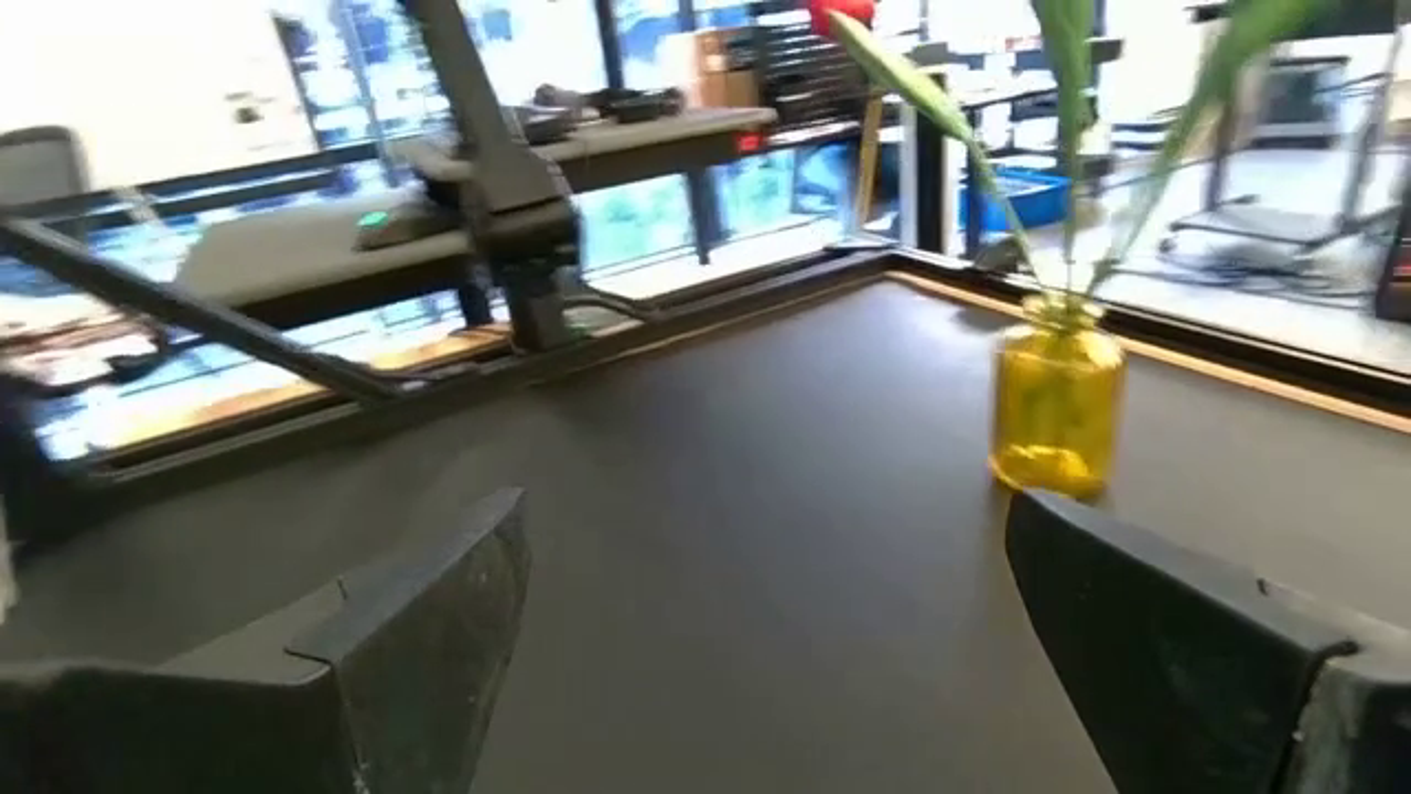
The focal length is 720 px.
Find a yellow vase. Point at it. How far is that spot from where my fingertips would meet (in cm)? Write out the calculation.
Where the fingertips would meet: pixel (789, 520), depth ~ 10.9 cm
Yellow vase: pixel (1061, 362), depth ~ 35.2 cm
Ahead = object depth - fingertip depth = 35.2 - 10.9 = 24.3 cm
Right of the fingertips ~ 15.7 cm
Down from the fingertips ~ -3.6 cm
Distance = sqrt(ahead**2 + right**2 + down**2) = sqrt(24.3**2 + 15.7**2 + (-3.6)**2) = 29.2 cm
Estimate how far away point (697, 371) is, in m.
0.586
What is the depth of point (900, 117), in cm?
248.5
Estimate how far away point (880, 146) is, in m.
2.598
